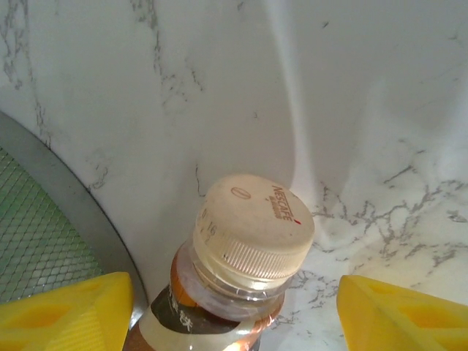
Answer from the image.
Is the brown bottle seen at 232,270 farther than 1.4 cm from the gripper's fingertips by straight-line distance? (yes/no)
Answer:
Yes
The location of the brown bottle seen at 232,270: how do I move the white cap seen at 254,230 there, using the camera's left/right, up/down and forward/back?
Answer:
Left: 0.5 cm, then down: 1.0 cm, then forward: 0.1 cm
